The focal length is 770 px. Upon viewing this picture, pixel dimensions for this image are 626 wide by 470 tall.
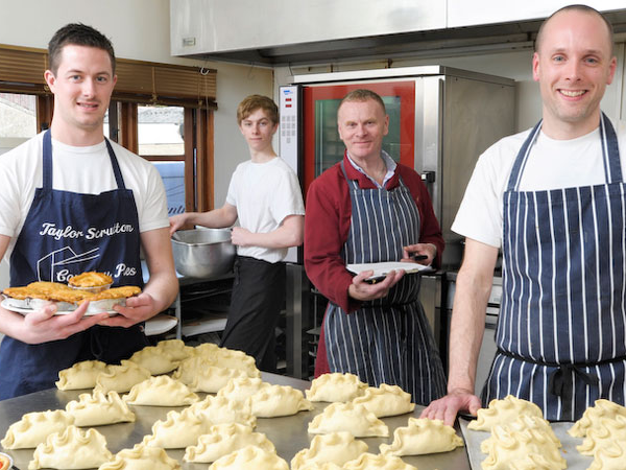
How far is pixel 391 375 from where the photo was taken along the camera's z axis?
2628 millimetres

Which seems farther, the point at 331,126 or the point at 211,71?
the point at 211,71

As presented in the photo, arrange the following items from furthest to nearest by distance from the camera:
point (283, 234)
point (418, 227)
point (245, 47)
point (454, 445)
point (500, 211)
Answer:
point (245, 47) > point (283, 234) > point (418, 227) > point (500, 211) > point (454, 445)

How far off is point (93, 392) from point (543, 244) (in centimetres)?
109

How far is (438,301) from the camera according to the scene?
3638 mm

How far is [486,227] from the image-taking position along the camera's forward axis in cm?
185

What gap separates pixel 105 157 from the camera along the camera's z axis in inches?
77.6

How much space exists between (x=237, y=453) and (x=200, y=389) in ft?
1.72

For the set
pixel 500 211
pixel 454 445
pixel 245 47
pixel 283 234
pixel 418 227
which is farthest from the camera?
pixel 245 47

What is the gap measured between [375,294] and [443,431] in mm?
1089

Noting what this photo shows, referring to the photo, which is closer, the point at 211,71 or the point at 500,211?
the point at 500,211

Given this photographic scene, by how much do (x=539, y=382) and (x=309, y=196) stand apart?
1218 millimetres

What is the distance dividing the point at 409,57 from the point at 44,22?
81.9 inches

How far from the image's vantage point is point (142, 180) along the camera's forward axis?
2.03m

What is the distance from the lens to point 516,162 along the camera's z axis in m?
1.82

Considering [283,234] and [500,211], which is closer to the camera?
[500,211]

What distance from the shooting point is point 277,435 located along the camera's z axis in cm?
155

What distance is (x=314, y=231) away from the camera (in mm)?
2696

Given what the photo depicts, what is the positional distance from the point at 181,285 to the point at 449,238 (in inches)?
58.1

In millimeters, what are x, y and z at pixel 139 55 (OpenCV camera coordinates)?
(-1058, -1089, 4687)

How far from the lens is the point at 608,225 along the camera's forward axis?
1712 millimetres

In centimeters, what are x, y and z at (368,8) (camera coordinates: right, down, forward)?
(29, -116, 397)

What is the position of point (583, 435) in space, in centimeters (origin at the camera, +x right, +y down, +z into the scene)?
(52, 39, 150)
